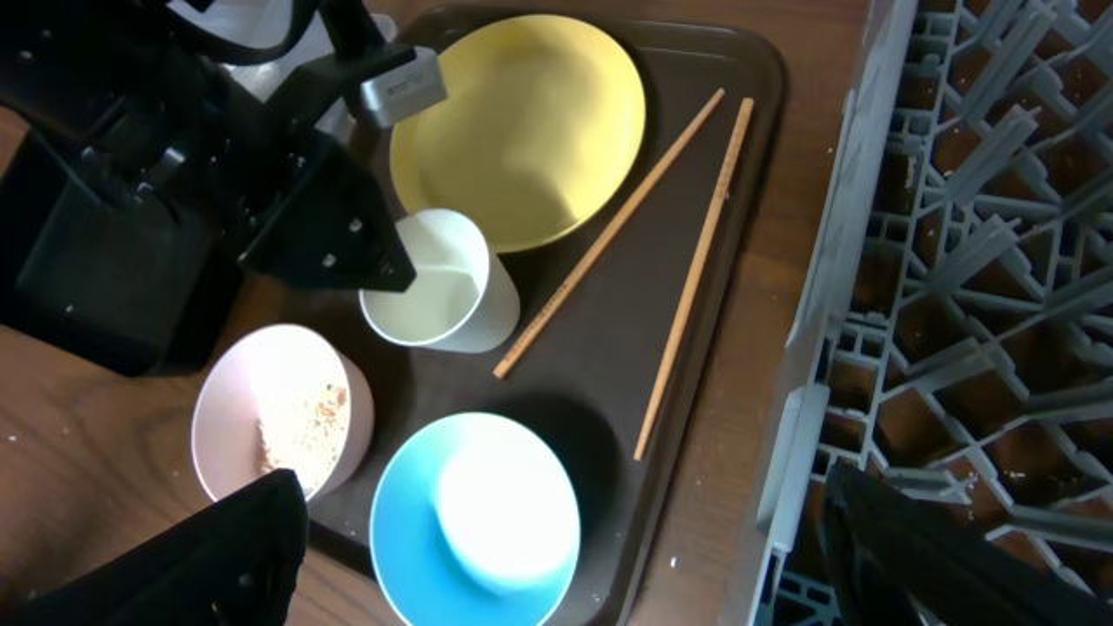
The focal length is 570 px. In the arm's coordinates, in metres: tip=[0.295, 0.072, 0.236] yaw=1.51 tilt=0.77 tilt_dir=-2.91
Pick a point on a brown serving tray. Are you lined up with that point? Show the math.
Brown serving tray: at (574, 392)
Going straight down, the gripper lands at: (668, 497)
Gap right in the image ≈ -0.054 m
Gap up in the image ≈ 0.061 m
Image right, in the arm's axes = (cos(yaw), sin(yaw)) = (cos(1.51), sin(1.51)) = (0.061, 0.998)
Image up, in the arm's axes = (-sin(yaw), cos(yaw)) = (-0.998, 0.061)
Move = gap right * image right + gap up * image up = -0.054 * (0.061, 0.998) + 0.061 * (-0.998, 0.061) = (-0.064, -0.050) m
Goal = tip + move = (0.295, 0.072) + (-0.064, -0.050) = (0.231, 0.022) m
Length of the move = sqrt((-0.064)^2 + (-0.050)^2) = 0.081 m
Lined up (within 0.02 m)? 0.081 >= 0.02, so no
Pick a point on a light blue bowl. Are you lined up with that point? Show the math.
Light blue bowl: at (435, 593)
Going straight down, the gripper lands at: (668, 497)
Gap right in the image ≈ -0.129 m
Gap up in the image ≈ -0.053 m
Image right, in the arm's axes = (cos(yaw), sin(yaw)) = (cos(1.51), sin(1.51)) = (0.061, 0.998)
Image up, in the arm's axes = (-sin(yaw), cos(yaw)) = (-0.998, 0.061)
Move = gap right * image right + gap up * image up = -0.129 * (0.061, 0.998) + (-0.053) * (-0.998, 0.061) = (0.045, -0.132) m
Goal = tip + move = (0.295, 0.072) + (0.045, -0.132) = (0.340, -0.060) m
Length of the move = sqrt(0.045^2 + (-0.132)^2) = 0.139 m
Lined up (within 0.02 m)? 0.139 >= 0.02, so no
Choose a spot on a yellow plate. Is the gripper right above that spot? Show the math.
Yellow plate: at (515, 155)
Going straight down, the gripper lands at: (668, 497)
Gap right in the image ≈ -0.094 m
Gap up in the image ≈ 0.229 m
Image right, in the arm's axes = (cos(yaw), sin(yaw)) = (cos(1.51), sin(1.51)) = (0.061, 0.998)
Image up, in the arm's axes = (-sin(yaw), cos(yaw)) = (-0.998, 0.061)
Move = gap right * image right + gap up * image up = -0.094 * (0.061, 0.998) + 0.229 * (-0.998, 0.061) = (-0.234, -0.080) m
Goal = tip + move = (0.295, 0.072) + (-0.234, -0.080) = (0.061, -0.008) m
Length of the move = sqrt((-0.234)^2 + (-0.080)^2) = 0.247 m
Lined up (within 0.02 m)? 0.247 >= 0.02, so no
